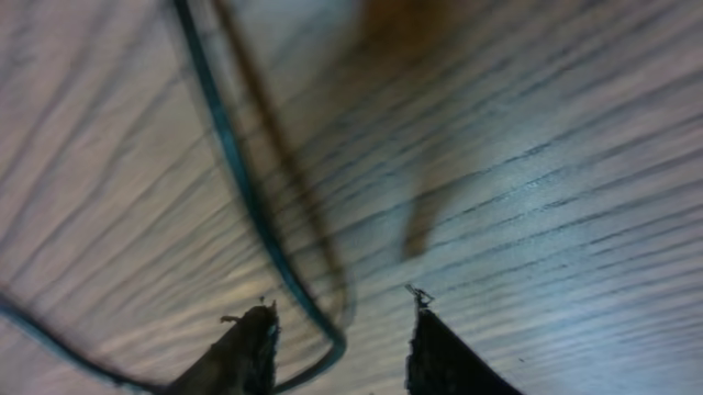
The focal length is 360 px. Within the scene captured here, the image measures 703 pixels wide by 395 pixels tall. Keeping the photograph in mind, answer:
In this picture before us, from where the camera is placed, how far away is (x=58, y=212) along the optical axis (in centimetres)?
10.9

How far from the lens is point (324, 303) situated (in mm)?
121

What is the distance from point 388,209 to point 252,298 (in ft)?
0.21

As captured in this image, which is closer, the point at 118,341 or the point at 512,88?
the point at 512,88

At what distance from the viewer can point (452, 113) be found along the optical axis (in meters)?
0.08

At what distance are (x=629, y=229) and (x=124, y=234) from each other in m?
0.14

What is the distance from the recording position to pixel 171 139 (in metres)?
0.09

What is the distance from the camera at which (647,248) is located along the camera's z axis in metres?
0.09

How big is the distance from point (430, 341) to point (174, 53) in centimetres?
8.3

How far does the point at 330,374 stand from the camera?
0.15 metres

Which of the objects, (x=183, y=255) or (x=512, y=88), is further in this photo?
(x=183, y=255)

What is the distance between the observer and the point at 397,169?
87 millimetres

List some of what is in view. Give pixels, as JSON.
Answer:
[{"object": "blurred cable strand", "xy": [255, 209]}]

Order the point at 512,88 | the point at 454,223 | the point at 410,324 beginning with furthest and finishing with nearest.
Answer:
1. the point at 410,324
2. the point at 454,223
3. the point at 512,88

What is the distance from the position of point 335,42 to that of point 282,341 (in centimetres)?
11.3

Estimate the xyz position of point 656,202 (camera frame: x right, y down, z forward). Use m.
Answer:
(0.073, 0.002, 0.084)

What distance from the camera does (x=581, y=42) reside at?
0.216 feet

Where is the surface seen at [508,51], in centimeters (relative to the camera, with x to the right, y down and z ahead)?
(3.1, -2.8, 6.8)
